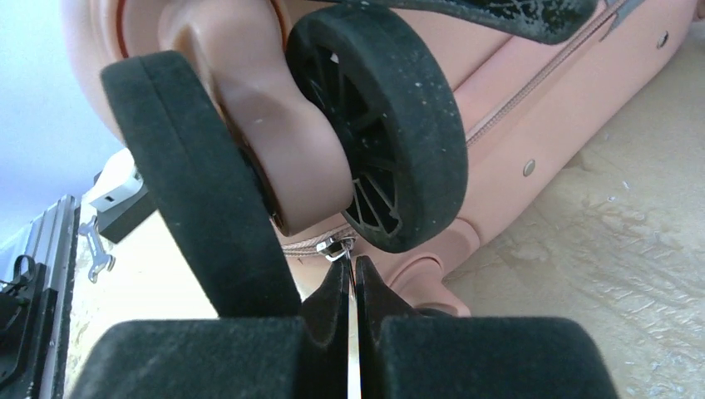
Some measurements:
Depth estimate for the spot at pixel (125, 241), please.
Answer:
About 18.0 in.
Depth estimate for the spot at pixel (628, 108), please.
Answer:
About 9.9 in.
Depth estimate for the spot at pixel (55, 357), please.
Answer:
About 14.5 in.
